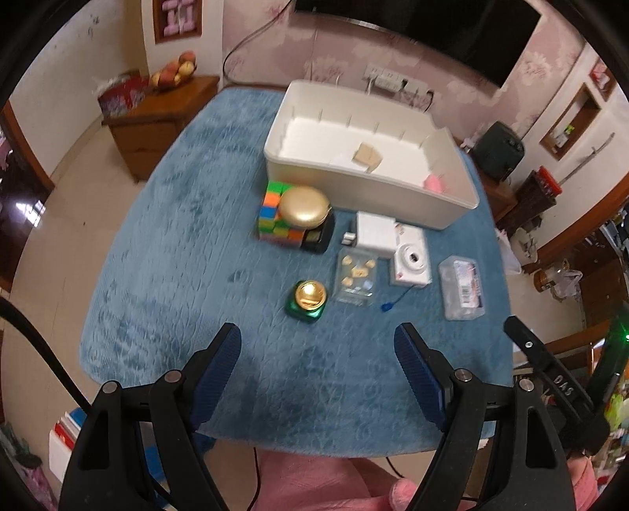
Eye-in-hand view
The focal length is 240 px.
the spot at pixel [450, 233] observed depth: 14.8 inches
depth at the spot at pixel [171, 319]: 9.7 inches
depth reading for the spot at pixel [385, 78]: 35.8 inches
